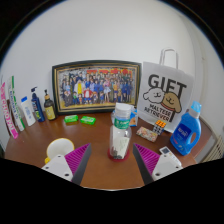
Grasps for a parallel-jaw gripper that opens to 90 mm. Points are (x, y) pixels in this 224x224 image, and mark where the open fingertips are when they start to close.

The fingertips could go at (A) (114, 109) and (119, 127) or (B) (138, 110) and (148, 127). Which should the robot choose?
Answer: A

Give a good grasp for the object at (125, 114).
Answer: [[110, 117], [133, 120]]

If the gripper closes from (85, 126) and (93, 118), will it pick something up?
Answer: Yes

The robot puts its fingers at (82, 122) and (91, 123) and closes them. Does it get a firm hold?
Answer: No

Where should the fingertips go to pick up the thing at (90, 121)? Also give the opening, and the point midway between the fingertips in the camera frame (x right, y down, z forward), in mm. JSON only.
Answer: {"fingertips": [[80, 122], [94, 123]], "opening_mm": 90, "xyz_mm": [-142, 64, 475]}

